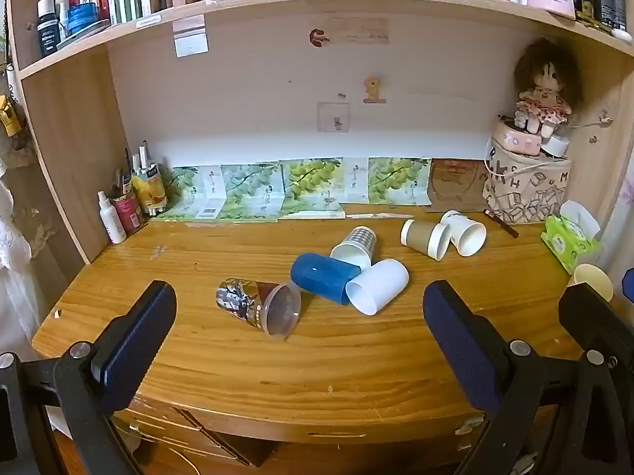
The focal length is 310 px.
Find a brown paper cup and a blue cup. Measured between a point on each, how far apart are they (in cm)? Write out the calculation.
Brown paper cup: pixel (425, 238), depth ~ 52.9 cm
Blue cup: pixel (324, 276), depth ~ 47.5 cm
Offset in the image plane ~ 20.0 cm
Depth offset = 52.9 - 47.5 = 5.4 cm
Straight-line distance = sqrt(offset in the image plane**2 + depth offset**2) = sqrt(20.0**2 + 5.4**2) = 20.7 cm
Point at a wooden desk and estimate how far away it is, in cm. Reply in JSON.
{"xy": [346, 368], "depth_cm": 37.5}
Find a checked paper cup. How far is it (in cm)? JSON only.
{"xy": [354, 245], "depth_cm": 51.0}
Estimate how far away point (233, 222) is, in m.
0.712
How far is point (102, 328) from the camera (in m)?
0.439
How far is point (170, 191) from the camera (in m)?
0.823
